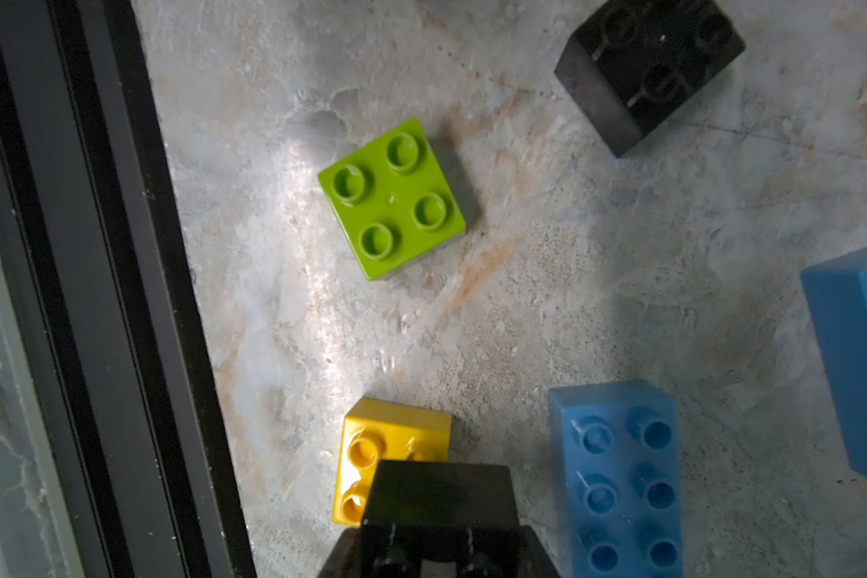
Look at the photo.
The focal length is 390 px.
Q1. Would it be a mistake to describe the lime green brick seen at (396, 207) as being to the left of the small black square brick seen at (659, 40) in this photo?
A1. no

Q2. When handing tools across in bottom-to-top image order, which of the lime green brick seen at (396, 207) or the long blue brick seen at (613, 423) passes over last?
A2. the lime green brick

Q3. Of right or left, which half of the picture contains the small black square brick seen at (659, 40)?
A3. right

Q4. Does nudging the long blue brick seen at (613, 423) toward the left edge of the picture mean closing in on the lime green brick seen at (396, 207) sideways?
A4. yes

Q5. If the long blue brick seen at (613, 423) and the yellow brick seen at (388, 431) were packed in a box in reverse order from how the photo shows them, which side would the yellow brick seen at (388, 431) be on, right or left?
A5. right

